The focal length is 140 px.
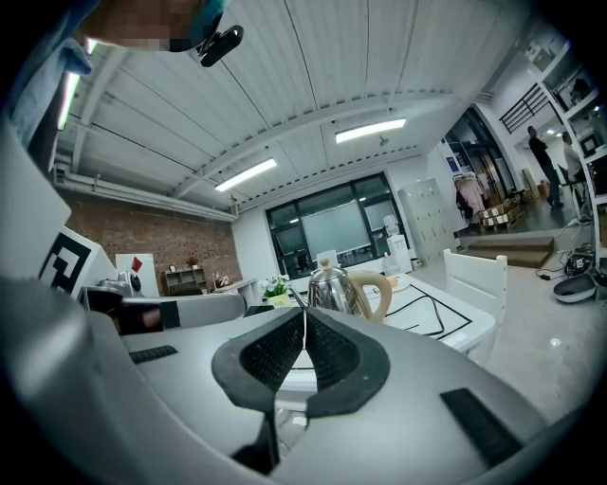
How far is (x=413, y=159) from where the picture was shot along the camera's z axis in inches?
120.60

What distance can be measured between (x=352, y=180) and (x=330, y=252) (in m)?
2.210

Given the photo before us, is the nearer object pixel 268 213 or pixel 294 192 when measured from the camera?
pixel 294 192

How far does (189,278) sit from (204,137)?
2.537 meters

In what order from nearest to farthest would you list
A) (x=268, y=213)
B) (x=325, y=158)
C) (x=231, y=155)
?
(x=231, y=155), (x=325, y=158), (x=268, y=213)

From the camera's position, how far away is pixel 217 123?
4.585 ft

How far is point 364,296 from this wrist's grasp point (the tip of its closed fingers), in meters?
0.243

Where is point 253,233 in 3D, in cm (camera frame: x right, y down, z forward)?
(-148.5, -7.8, 395.8)

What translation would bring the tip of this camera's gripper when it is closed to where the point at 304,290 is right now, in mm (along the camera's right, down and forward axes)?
(-3, 1402, 3566)

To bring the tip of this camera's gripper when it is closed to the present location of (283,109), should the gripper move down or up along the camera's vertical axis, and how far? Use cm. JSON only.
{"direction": "up", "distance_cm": 174.1}

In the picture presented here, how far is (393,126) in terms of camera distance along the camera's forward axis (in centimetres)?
169.3

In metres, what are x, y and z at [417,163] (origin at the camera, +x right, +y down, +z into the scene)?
(3.055, -1.982, 3.027)

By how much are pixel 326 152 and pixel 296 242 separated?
95.71 inches

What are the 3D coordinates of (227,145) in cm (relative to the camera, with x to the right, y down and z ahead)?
(-120.7, -140.6, 182.1)

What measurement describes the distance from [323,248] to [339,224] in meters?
0.778

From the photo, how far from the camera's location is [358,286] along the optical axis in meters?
0.291

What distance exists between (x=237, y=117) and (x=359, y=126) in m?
1.704

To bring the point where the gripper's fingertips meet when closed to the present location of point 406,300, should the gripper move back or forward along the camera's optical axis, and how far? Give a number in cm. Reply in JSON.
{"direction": "forward", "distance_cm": 29.6}

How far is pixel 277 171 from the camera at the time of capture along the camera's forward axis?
3.009 m

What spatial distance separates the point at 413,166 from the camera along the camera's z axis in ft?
10.026

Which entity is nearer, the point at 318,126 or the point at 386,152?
the point at 318,126

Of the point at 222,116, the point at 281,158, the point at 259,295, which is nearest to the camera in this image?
the point at 222,116

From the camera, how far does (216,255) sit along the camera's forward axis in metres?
3.257

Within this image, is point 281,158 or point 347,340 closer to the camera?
point 347,340

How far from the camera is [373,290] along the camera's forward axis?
620 millimetres

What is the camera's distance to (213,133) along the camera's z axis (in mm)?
1517

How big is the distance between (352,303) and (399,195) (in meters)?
3.626
